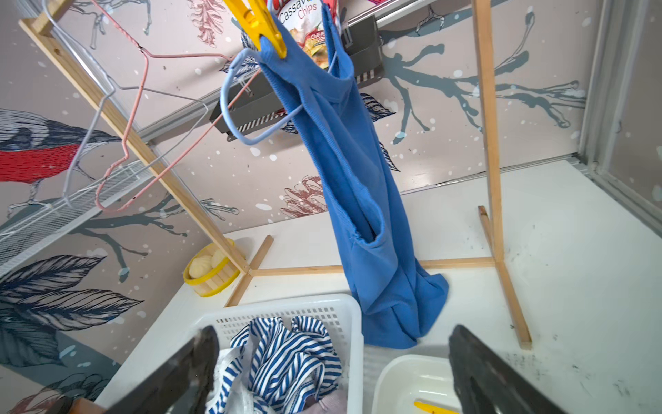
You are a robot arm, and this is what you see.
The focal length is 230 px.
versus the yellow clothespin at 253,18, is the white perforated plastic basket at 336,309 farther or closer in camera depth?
farther
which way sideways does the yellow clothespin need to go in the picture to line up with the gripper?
right
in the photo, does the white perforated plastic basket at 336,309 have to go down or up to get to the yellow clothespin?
up
